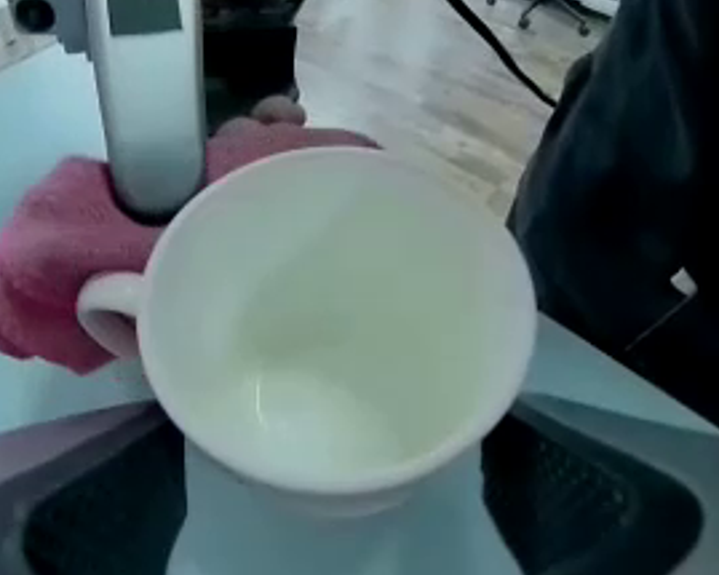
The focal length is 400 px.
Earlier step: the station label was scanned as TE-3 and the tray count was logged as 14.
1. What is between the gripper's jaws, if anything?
A white mug is between the gripper's jaws.
2. Is the spot at pixel (x=239, y=319) further back in the scene than the spot at pixel (x=249, y=562)?
no
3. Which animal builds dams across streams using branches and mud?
The beaver
4. Distance of the white mug at (x=338, y=303) from camera < 0.18 m?
yes
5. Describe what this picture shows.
A white mug sits between two dark gripper fingers, with a pink cloth and a grey upright object behind it and someone in dark clothing to the right.
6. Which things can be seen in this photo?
White mug, pink cloth, grey upright object, gripper fingers, dark clothing, wood-look floor, chair wheels
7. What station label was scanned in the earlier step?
The station label scanned was TE-3.
